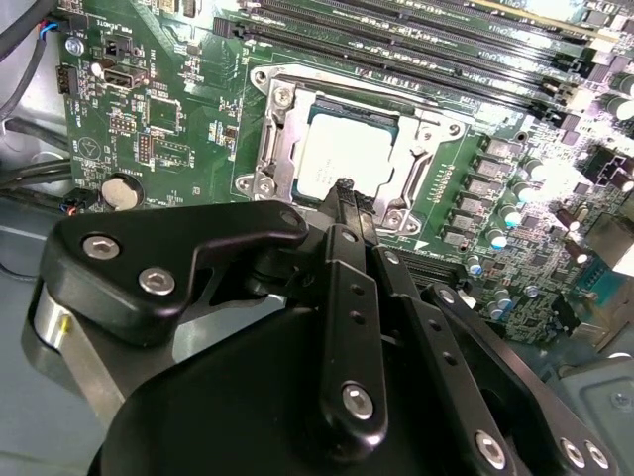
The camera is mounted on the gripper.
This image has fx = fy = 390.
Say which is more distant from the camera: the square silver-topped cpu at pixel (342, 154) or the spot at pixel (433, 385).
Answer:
square silver-topped cpu at pixel (342, 154)
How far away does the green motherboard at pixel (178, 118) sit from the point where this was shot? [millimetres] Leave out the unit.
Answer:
195
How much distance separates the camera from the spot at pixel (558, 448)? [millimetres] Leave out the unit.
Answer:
75
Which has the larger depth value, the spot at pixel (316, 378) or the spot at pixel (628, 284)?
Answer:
spot at pixel (628, 284)
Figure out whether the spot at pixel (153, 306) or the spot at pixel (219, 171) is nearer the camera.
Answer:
spot at pixel (153, 306)
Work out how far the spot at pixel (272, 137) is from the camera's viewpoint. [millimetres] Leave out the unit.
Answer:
190
